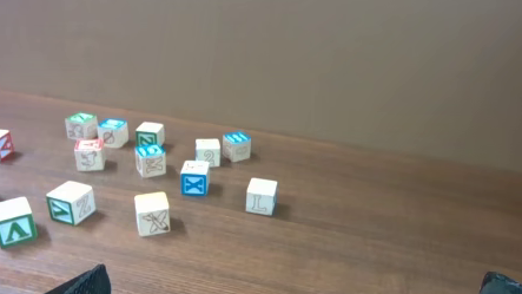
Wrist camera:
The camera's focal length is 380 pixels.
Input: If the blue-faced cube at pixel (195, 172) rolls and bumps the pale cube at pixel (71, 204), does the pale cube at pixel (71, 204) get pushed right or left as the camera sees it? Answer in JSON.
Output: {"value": "left"}
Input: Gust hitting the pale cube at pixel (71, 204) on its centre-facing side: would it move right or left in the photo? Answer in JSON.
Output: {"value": "left"}
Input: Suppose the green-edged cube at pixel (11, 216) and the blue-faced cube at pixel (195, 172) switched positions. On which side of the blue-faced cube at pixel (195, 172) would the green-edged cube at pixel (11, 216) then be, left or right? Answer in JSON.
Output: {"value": "right"}
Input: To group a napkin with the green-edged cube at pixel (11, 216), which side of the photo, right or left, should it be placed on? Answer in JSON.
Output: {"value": "left"}
